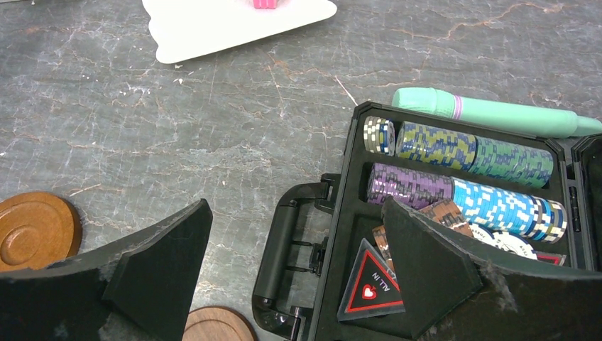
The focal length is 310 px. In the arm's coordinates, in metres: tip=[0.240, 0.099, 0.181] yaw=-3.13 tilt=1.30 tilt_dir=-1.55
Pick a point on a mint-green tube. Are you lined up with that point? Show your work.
Mint-green tube: pixel (544, 122)
Going straight down, the gripper lands at: (299, 257)
Offset right in the image ≈ 0.271 m
Offset up in the image ≈ 0.141 m
Image right, in the arm's axes = (cos(yaw), sin(yaw)) = (cos(-3.13), sin(-3.13)) = (-1.000, -0.012)
Image up, in the arm's axes = (-sin(yaw), cos(yaw)) = (0.012, -1.000)
Move = offset right × image right + offset up × image up = 0.271 × (-1.000, -0.012) + 0.141 × (0.012, -1.000) = (-0.269, -0.144) m
Goal = tip + move = (0.240, 0.099) + (-0.269, -0.144) = (-0.029, -0.045) m
Length of the move = √((-0.269)² + (-0.144)²) = 0.305 m
Lined up (within 0.02 m)? 0.305 ≥ 0.02, so no
